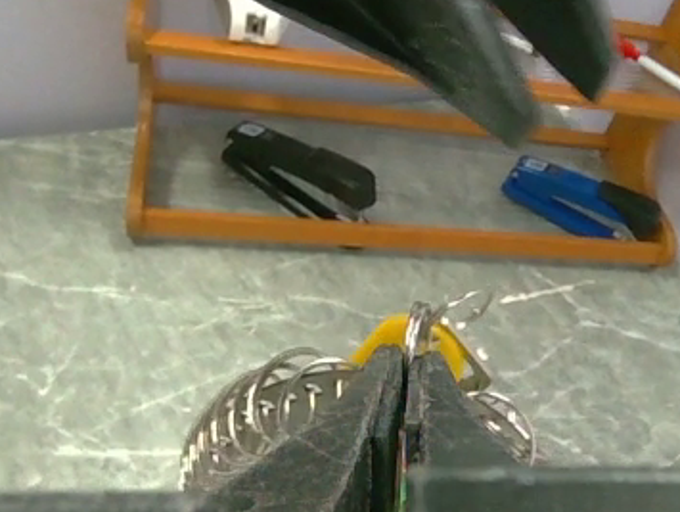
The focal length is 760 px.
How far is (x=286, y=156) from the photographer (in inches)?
25.73

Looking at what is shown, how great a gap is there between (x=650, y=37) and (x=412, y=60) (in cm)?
63.5

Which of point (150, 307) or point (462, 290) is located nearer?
point (150, 307)

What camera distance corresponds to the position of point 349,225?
0.641 meters

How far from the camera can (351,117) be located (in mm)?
762

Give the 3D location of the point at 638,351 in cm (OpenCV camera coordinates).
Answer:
(26.4, 8.5, 63.7)

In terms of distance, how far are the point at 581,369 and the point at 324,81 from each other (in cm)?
37.5

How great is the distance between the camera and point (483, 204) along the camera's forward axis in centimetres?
73.4

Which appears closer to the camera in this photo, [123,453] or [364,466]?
[364,466]

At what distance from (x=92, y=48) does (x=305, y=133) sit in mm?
201

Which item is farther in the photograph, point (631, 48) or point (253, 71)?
point (253, 71)

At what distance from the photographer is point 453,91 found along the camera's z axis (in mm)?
158

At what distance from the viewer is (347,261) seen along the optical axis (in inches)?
25.69

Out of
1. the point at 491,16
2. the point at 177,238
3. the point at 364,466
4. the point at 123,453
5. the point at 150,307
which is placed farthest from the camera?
the point at 177,238

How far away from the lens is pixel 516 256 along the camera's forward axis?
0.689 m

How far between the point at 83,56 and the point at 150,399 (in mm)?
329

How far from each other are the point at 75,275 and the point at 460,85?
19.69 inches

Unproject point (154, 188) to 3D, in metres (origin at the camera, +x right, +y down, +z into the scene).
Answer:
(-0.157, -0.057, 0.673)

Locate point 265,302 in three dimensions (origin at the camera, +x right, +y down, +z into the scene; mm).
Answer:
(-58, 37, 611)

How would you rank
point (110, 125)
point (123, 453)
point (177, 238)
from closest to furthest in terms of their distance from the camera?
point (123, 453), point (177, 238), point (110, 125)

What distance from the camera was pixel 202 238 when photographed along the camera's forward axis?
0.641 m

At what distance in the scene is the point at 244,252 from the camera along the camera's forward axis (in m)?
0.642

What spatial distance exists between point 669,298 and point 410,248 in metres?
0.259
